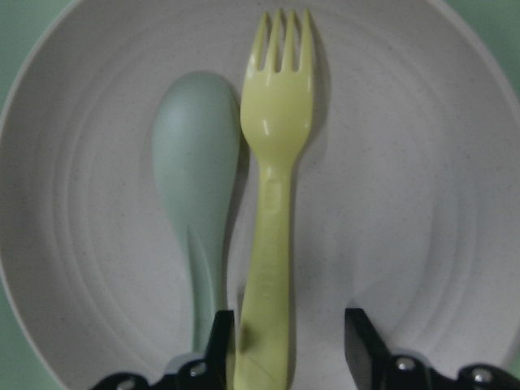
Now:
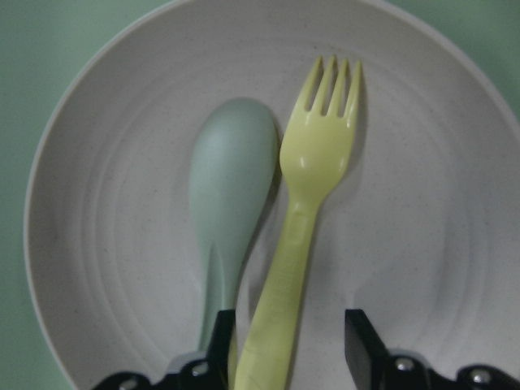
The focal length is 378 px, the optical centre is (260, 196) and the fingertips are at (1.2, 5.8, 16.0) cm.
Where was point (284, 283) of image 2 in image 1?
[270, 255]
